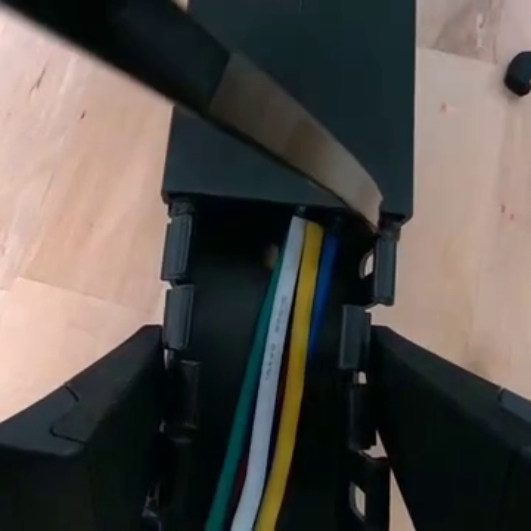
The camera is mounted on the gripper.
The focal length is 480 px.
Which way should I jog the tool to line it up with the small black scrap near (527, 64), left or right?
Relative to the gripper, the small black scrap near (527, 64) is on the right.
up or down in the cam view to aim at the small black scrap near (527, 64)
To aim directly at the small black scrap near (527, 64), the end effector must shift, in its own camera frame, up.
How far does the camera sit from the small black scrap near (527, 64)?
The camera depth at the small black scrap near (527, 64) is 150 mm.
